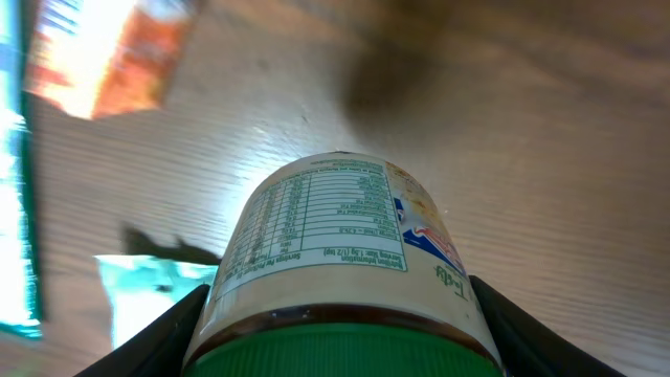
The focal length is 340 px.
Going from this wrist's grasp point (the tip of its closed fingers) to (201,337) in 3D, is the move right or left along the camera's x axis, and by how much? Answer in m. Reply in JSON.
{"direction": "left", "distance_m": 0.024}

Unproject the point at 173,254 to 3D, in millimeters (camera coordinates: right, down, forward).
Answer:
(-106, 46, 226)

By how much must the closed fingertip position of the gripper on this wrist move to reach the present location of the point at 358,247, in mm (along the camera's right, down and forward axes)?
(6, -23, -26)

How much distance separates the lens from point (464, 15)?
0.539 feet

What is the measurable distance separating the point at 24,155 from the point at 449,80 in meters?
0.25

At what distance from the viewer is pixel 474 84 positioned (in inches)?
6.87

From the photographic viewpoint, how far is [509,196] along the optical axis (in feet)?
0.63

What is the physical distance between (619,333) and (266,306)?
26.2 centimetres

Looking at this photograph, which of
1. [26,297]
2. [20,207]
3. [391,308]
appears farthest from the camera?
[26,297]

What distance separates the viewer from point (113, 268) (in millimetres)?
211

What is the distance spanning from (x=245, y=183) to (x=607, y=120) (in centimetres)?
20.0

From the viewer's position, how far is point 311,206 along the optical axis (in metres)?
0.08

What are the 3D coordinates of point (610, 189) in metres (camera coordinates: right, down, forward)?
(0.155, 0.001, 0.186)

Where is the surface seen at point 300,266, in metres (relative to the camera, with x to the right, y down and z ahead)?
(-0.006, 0.015, 0.066)

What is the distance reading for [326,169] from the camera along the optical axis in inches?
3.60

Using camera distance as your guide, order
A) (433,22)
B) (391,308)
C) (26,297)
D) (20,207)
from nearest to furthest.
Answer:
1. (391,308)
2. (433,22)
3. (20,207)
4. (26,297)

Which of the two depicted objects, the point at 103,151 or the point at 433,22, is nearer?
the point at 433,22

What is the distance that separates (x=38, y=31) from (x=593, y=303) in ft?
1.19

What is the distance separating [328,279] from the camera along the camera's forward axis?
0.205ft

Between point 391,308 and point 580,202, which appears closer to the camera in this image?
point 391,308

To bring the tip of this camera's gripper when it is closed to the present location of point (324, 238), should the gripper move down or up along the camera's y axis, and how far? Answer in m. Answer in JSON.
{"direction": "up", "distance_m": 0.024}

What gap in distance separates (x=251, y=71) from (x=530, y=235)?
7.27 inches

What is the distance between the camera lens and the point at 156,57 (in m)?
0.17

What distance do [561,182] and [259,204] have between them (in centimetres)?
17.6

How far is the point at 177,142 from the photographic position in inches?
7.84

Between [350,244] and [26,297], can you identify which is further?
[26,297]

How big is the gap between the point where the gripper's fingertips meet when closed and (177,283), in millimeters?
153
